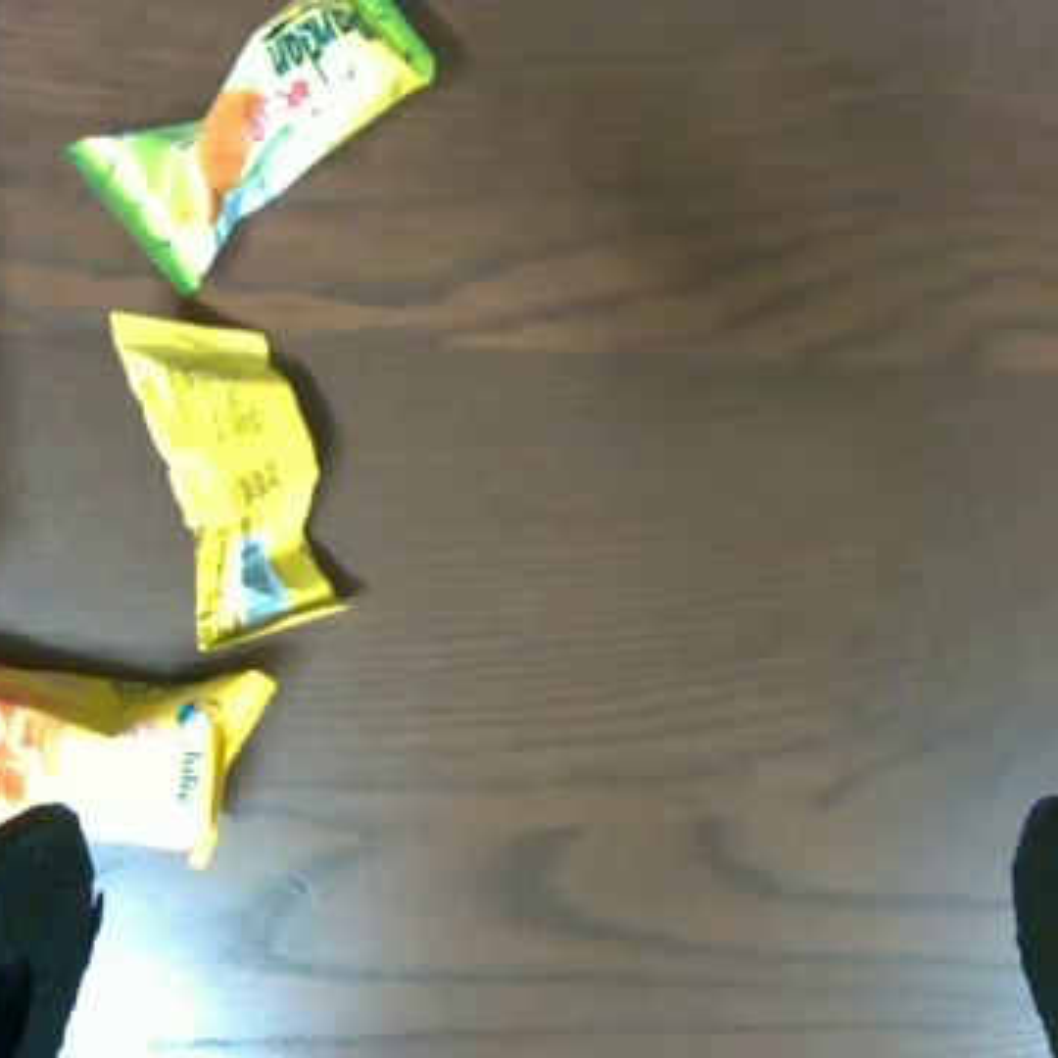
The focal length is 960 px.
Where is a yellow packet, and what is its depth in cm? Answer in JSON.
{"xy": [216, 398], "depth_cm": 30.7}
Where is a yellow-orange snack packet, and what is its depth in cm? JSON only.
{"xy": [7, 739], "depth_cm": 28.6}
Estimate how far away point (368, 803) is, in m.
0.343
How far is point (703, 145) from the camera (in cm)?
38.0
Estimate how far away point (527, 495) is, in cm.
36.0
